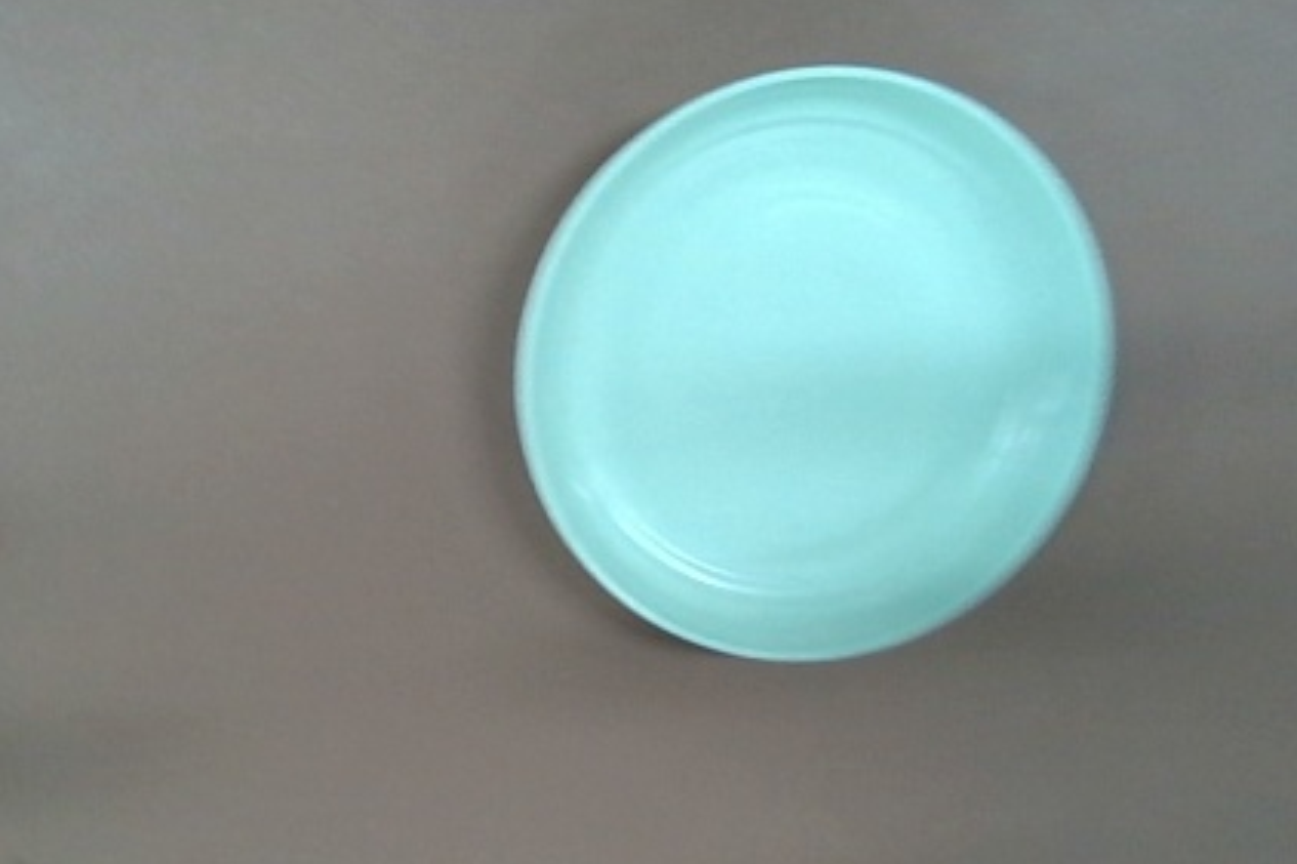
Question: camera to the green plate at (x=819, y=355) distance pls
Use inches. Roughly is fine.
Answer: 16 in

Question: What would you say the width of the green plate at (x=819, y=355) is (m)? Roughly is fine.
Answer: 0.20 m

